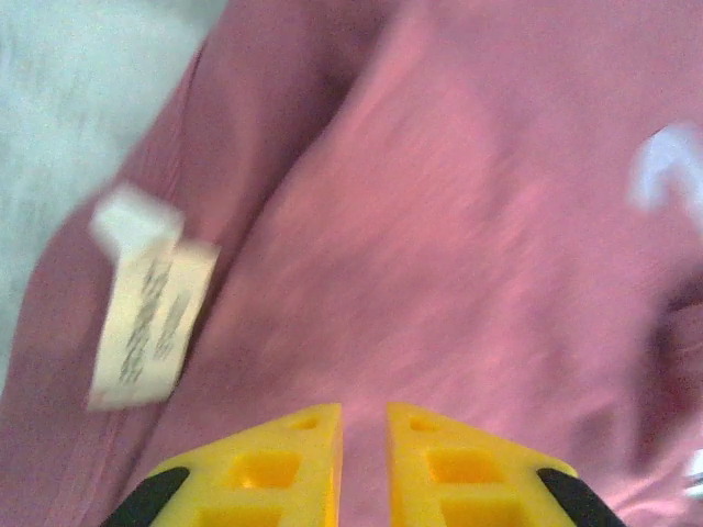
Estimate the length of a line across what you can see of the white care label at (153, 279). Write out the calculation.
Actual size: about 4.4 cm
Opposite edges: (151, 401), (155, 199)
Size in pixels = sqrt((155 - 151)^2 + (401 - 199)^2) = 202 px
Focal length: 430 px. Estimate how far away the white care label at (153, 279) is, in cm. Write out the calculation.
Distance from the camera = focal length * actual size / size in pixels = 430 * 4.4 / 202 = 9.4 cm
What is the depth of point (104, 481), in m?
0.098
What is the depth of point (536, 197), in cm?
11.4
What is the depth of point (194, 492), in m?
0.058
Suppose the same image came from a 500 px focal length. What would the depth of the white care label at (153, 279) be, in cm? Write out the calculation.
Distance from the camera = focal length * actual size / size in pixels = 500 * 4.4 / 202 = 10.9 cm
